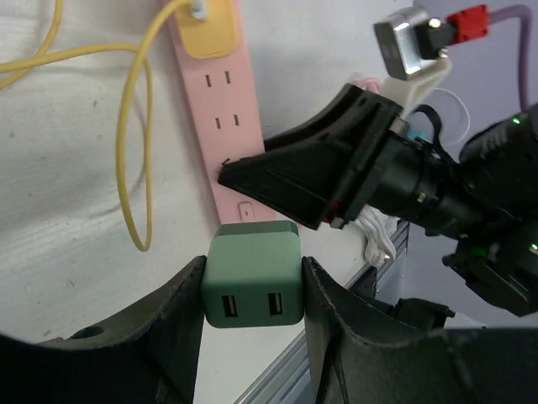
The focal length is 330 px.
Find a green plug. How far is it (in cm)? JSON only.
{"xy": [253, 279], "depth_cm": 12.2}
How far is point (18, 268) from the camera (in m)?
0.172
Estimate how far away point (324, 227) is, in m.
0.432
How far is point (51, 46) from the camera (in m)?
0.166
